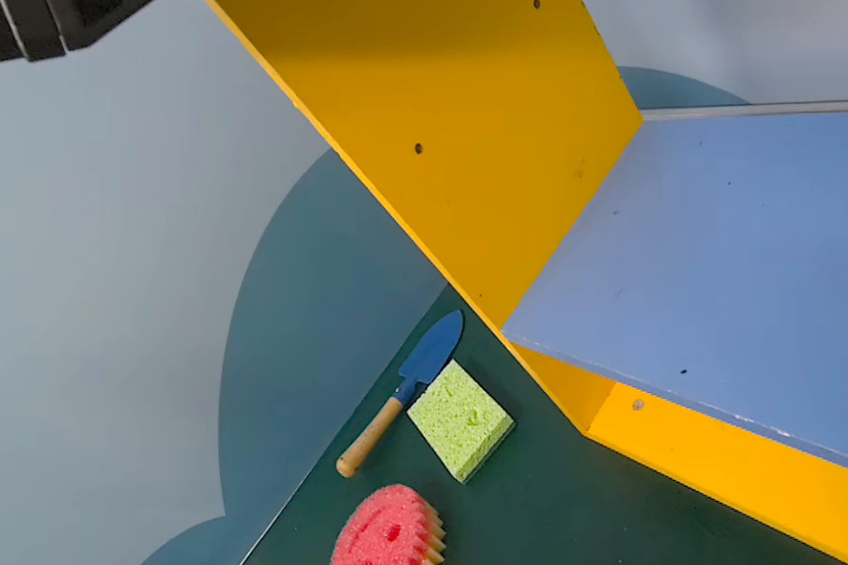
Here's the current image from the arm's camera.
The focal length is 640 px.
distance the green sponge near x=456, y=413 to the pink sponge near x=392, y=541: 12.7 cm
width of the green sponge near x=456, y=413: 7.0 cm
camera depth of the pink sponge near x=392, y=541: 55.3 cm
